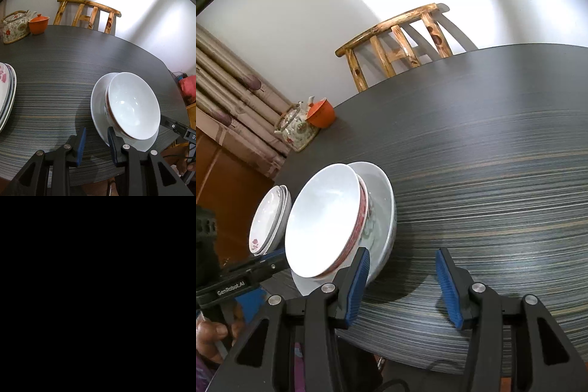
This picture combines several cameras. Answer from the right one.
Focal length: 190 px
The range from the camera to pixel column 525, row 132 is sixteen centimetres.
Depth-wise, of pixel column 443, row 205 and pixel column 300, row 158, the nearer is pixel column 443, row 205.
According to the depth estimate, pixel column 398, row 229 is twenty centimetres from the camera.
